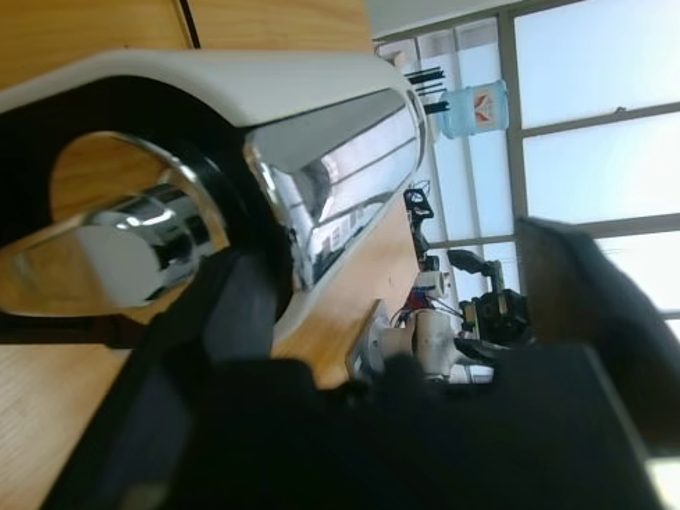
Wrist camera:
How much greater is the camera distance to the surface at (348, 268) than to the surface at (196, 89)? Report lengths in cm.
55.9 centimeters
Can you tell me which is farther away, the surface at (497, 311) or the machine at (142, 231)?
The surface at (497, 311)
Compare the depth of the surface at (188, 168) and the surface at (627, 70). Which is farther?
The surface at (627, 70)
Compute the norm of the vector from the machine at (142, 231) to the surface at (348, 268). Report lengths in cm.
56.5 centimeters
How far from the surface at (497, 311) is the surface at (196, 89)? Report lengths in cm.
41.1 centimeters
The surface at (210, 146) is how far from the camera? Report lengths in cm.
12.1 centimeters
